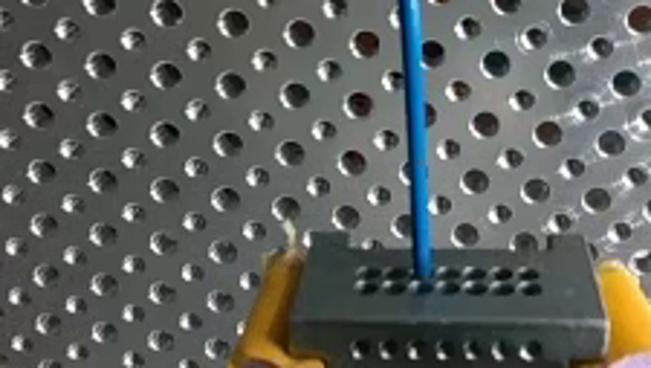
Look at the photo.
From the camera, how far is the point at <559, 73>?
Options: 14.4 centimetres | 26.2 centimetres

26.2 centimetres

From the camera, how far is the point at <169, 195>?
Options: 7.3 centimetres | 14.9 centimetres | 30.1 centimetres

30.1 centimetres

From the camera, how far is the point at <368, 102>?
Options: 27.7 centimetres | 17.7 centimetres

27.7 centimetres

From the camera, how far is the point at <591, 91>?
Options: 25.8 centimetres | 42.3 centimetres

25.8 centimetres

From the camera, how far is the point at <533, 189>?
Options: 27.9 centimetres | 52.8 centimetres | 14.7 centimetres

27.9 centimetres

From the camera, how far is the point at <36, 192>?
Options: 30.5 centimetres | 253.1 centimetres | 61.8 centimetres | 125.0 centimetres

30.5 centimetres

